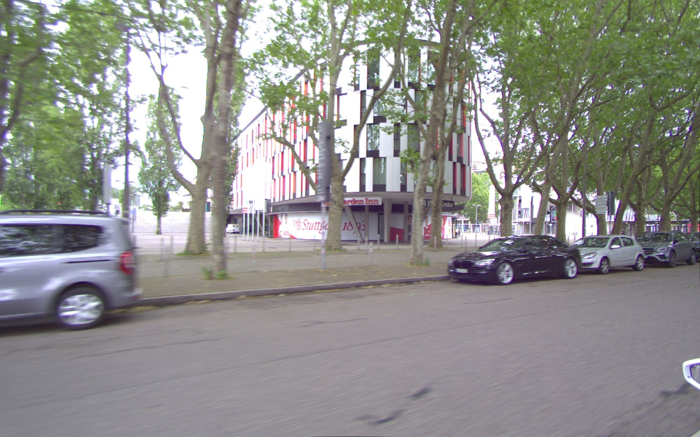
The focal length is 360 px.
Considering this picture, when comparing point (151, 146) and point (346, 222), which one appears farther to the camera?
point (151, 146)

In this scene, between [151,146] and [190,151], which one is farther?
[151,146]

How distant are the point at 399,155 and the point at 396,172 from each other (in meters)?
1.55

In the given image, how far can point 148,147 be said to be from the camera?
6003cm

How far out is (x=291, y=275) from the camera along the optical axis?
34.6 feet

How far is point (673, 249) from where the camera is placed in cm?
1664

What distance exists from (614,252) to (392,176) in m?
20.3

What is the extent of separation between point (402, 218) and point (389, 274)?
29.6 m

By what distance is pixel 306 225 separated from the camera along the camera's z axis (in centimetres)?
4387

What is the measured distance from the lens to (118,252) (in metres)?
5.98

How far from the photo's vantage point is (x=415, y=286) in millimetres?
9441

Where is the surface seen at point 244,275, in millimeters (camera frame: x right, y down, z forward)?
(-3040, 1482, 10092)

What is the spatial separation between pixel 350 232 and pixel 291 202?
9.65m

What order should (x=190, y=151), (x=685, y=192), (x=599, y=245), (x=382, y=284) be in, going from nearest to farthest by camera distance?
1. (x=382, y=284)
2. (x=599, y=245)
3. (x=190, y=151)
4. (x=685, y=192)

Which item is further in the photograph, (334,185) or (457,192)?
(457,192)

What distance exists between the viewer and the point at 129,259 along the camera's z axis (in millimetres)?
6160

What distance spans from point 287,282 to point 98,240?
14.9 ft

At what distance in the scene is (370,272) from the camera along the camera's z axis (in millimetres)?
11332

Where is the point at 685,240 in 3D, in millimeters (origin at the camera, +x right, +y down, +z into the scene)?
(16338, 899, 17592)

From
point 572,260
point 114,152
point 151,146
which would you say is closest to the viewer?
point 572,260

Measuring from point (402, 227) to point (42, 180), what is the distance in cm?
4654

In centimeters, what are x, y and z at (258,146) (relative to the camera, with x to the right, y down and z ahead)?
(-1444, -1096, 5487)

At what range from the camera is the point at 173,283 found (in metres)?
8.81
